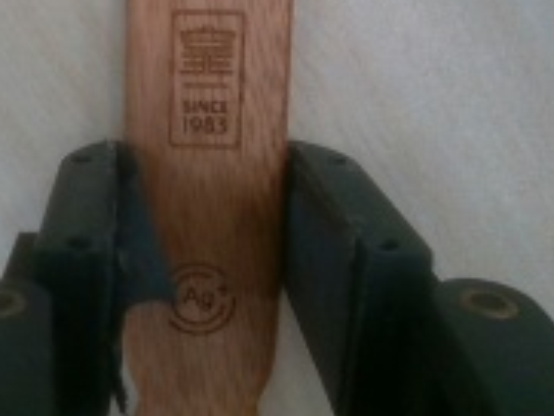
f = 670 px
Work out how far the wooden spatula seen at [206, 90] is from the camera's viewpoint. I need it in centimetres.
It's about 9.3 centimetres away.
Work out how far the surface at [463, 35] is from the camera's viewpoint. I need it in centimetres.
It's about 12.0 centimetres away.
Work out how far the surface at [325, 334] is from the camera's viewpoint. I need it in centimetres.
It's about 8.6 centimetres away.
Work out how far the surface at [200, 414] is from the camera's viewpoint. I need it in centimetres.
It's about 10.0 centimetres away.
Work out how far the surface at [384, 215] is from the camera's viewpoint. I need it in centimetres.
It's about 8.4 centimetres away.
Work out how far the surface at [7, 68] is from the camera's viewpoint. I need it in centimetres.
It's about 10.9 centimetres away.
